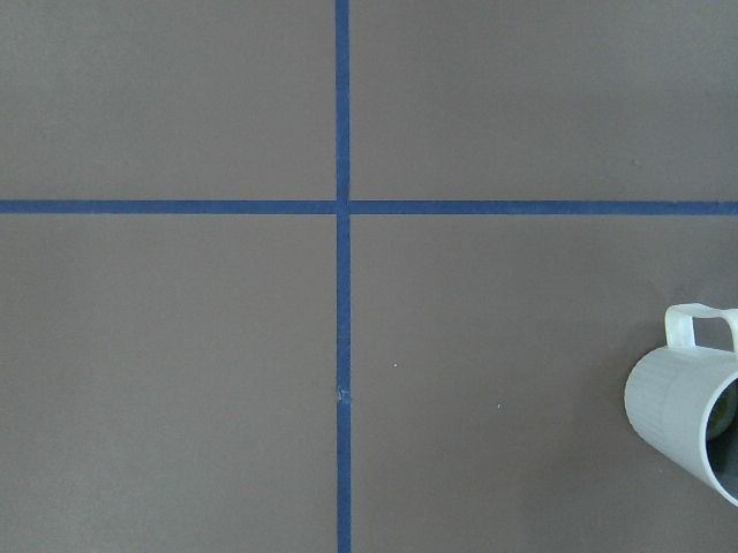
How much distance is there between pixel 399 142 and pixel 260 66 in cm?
10.8

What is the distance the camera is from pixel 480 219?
1.190ft

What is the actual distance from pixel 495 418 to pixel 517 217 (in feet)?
0.454

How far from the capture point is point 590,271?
1.181ft

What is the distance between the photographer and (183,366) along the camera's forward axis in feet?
1.235

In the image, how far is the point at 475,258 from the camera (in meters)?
0.364

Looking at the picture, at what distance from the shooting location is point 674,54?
35.2 centimetres

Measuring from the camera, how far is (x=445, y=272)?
36.5 centimetres

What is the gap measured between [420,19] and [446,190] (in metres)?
0.116

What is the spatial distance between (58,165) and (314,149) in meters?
0.181

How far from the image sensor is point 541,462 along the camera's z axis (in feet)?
1.203

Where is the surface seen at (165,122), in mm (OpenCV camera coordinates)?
(-141, -108, 370)

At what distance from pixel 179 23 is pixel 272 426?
286 millimetres

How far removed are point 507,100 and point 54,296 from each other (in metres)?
0.342

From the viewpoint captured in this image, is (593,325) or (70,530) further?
(70,530)

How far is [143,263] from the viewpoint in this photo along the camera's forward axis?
375 mm

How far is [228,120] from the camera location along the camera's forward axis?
368 mm

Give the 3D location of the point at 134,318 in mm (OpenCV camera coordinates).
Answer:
(-165, 27, 377)

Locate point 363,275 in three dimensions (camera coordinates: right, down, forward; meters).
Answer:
(-0.004, -0.003, 0.368)
